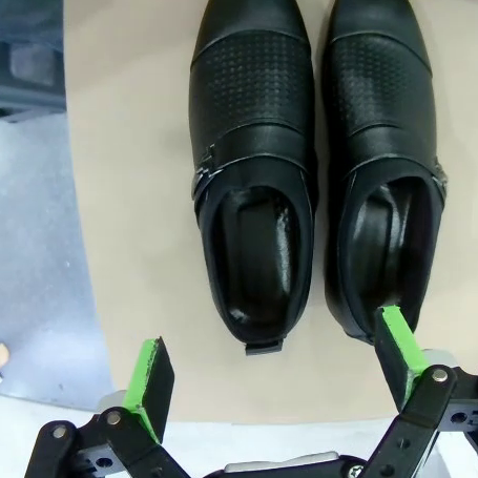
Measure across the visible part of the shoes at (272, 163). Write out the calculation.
Physical span ≈ 7.4 cm
Endpoints: (194, 165), (315, 162)
Span in the image = √((315 - 194)² + (165 - 162)²) = 121 px
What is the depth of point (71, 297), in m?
1.41
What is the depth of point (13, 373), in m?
1.60
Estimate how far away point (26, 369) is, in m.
1.58
